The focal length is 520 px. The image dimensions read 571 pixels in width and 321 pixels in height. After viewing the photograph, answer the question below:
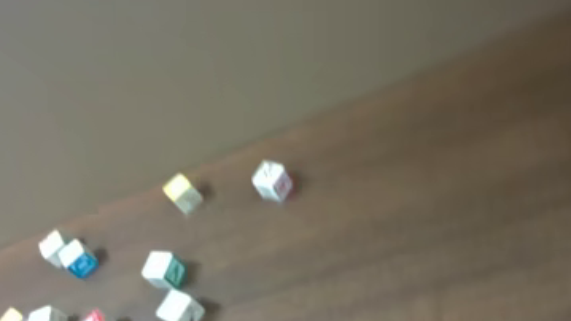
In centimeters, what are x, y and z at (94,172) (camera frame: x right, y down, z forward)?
(-25.0, 1.7, 68.2)

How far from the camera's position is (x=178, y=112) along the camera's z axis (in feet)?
2.082

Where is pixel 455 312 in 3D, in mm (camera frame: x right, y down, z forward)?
(140, 125, 414)

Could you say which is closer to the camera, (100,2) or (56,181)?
(100,2)

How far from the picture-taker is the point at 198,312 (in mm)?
513

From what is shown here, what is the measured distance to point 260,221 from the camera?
1.888 ft

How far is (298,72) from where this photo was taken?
2.016 feet

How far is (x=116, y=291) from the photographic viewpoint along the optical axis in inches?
23.44

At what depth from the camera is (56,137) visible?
63.9 cm

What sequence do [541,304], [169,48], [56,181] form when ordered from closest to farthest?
1. [541,304]
2. [169,48]
3. [56,181]

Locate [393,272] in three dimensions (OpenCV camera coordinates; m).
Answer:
(0.098, 0.102, 0.461)

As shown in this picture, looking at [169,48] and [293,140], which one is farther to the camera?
[293,140]

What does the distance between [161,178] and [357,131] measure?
0.275m

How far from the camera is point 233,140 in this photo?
0.672m

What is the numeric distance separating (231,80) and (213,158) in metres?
0.121

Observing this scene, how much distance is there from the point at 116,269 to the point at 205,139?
0.194 meters

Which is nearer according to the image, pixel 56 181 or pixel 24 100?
pixel 24 100

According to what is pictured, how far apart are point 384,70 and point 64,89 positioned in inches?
14.64

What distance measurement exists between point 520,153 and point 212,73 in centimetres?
34.3

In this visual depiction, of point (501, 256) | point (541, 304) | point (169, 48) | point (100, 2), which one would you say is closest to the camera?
point (541, 304)

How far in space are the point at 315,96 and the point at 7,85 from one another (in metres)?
0.352

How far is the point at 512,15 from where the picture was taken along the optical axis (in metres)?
0.596

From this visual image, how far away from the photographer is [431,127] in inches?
22.15
